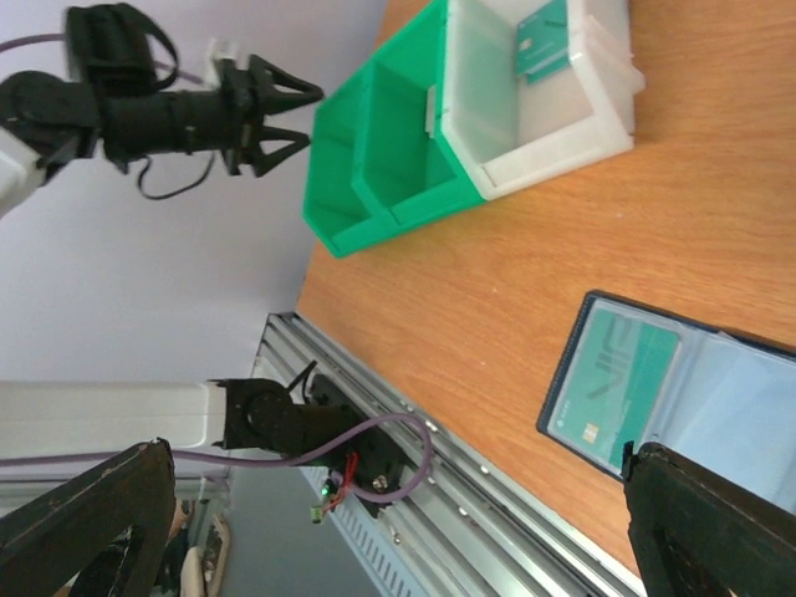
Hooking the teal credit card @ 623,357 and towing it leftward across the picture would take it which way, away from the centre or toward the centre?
toward the centre
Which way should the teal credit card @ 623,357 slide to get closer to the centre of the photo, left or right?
left
